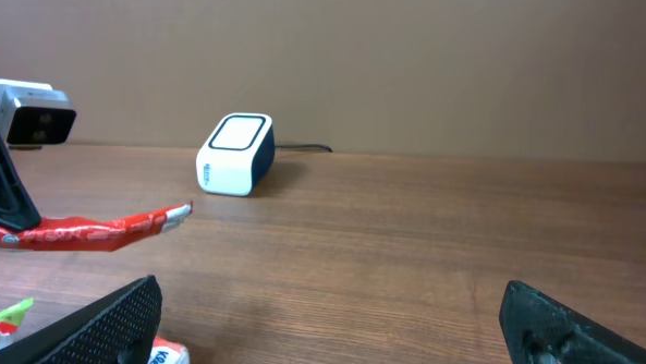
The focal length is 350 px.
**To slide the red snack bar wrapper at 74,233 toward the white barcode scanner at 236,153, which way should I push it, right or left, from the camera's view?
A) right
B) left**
A) right

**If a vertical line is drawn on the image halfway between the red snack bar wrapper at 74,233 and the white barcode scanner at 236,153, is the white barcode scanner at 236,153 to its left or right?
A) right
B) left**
A) right

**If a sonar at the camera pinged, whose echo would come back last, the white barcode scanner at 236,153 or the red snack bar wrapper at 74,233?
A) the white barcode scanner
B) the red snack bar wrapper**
A) the white barcode scanner

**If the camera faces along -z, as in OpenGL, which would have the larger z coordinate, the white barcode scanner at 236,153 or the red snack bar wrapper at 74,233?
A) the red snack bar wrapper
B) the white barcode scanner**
A) the red snack bar wrapper

